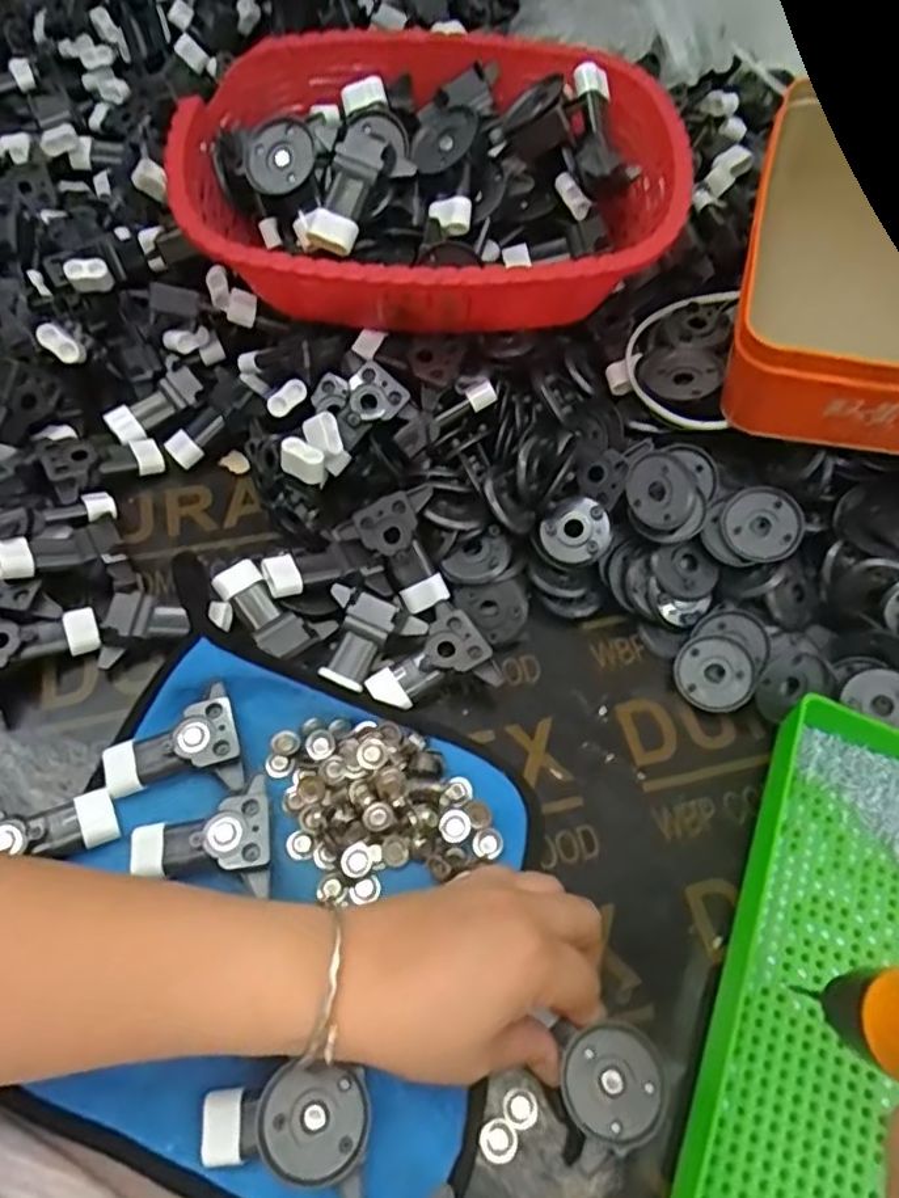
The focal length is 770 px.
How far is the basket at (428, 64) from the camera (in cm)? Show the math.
Edge pixels: (163, 172), (693, 172)
Physical span: about 31.2 cm
Span in pixels = 693 - 163 = 530 px
Distance from the camera = focal length * physical span / span in pixels = 770 * 31.2 / 530 = 45.3 cm
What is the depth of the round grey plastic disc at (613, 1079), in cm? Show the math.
Edge pixels: (615, 1021), (616, 1151)
Physical span: about 5.3 cm
Span in pixels = sqrt((616 - 615)^2 + (1151 - 1021)^2) = 130 px
Distance from the camera = focal length * physical span / span in pixels = 770 * 5.3 / 130 = 31.4 cm
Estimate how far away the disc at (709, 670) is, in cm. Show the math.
Edge pixels: (672, 675), (757, 675)
Physical span: about 4.7 cm
Span in pixels = 757 - 672 = 85 px
Distance from the camera = focal length * physical span / span in pixels = 770 * 4.7 / 85 = 42.6 cm
